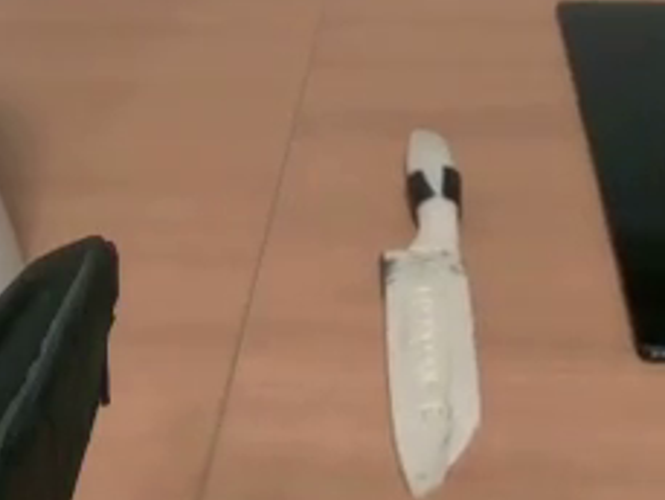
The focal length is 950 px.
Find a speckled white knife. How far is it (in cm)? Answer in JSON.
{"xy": [431, 344], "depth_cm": 43.6}
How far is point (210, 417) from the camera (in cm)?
41.8
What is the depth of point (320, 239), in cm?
52.3
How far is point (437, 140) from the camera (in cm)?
56.5
